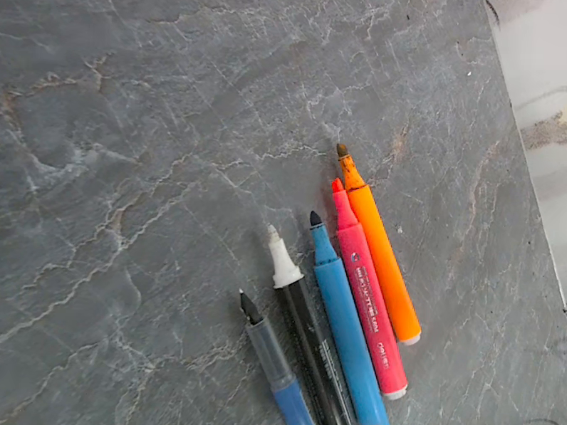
Euclidean the worktop at column 20, row 70–the spot at column 82, row 147 ... 1.1 in
closer: the worktop at column 20, row 70 or the spot at column 285, row 72 ... the worktop at column 20, row 70
the spot at column 13, row 40 depth estimate ... 7.5 in
